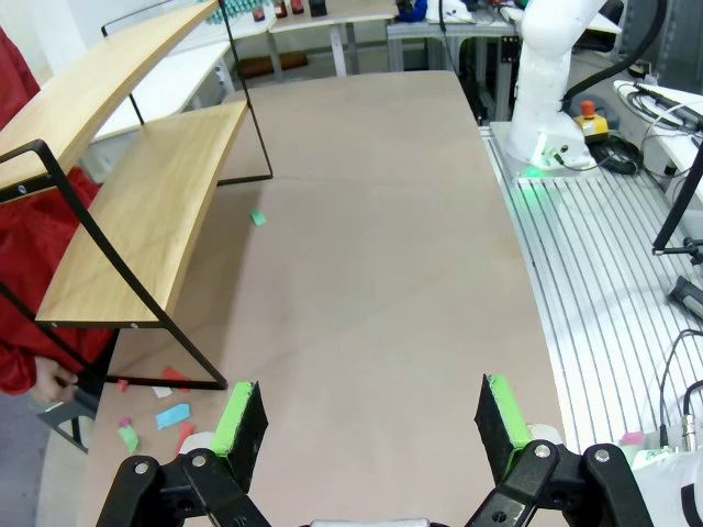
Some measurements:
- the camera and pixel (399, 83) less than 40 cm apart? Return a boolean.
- false
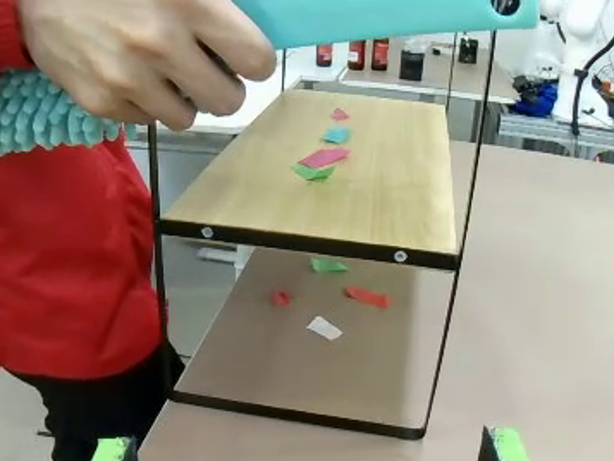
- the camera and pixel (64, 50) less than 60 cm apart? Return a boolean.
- true
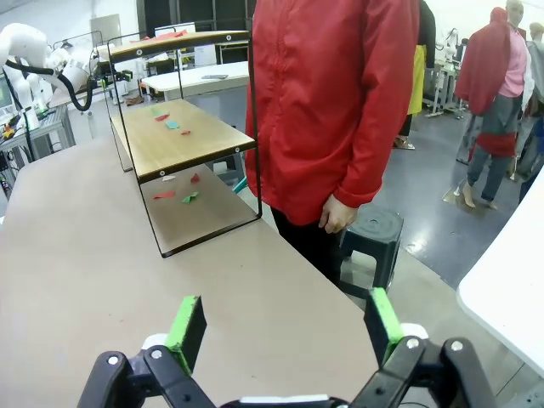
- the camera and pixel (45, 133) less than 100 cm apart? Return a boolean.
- false
